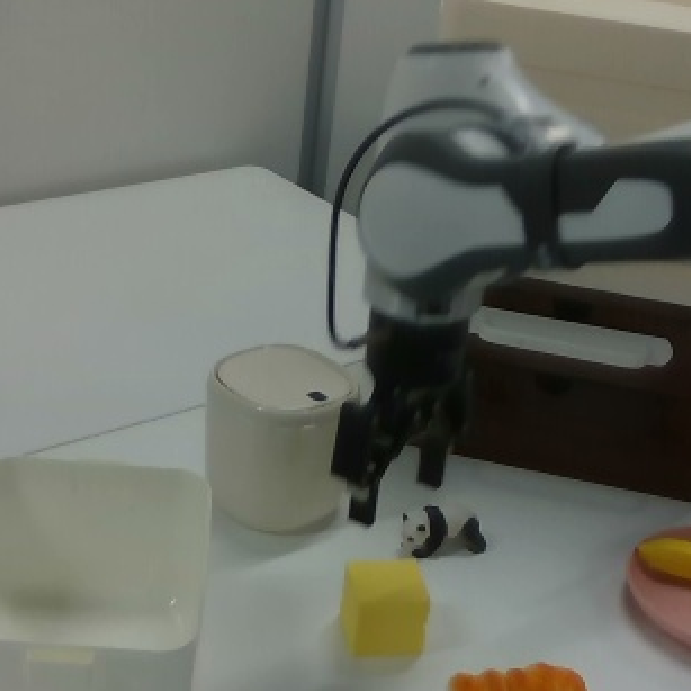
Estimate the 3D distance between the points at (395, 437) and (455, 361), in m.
0.072
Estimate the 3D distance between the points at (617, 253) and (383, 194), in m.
0.154
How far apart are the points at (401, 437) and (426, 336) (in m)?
0.083
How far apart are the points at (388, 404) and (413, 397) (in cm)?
2.7
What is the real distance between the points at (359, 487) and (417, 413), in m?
0.071
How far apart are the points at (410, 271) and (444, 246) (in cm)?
3.1
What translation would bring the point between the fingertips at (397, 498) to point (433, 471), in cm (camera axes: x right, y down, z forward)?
3.1, -2.2, 2.3
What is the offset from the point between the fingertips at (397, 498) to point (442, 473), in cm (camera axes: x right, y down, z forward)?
3.8, -2.0, 1.7
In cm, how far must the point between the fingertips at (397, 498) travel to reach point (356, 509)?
5.4
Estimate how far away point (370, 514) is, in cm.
104.5
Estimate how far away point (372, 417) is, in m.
0.989
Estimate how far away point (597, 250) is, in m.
0.742
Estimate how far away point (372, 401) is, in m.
1.006
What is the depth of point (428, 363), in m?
0.990
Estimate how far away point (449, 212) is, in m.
0.794
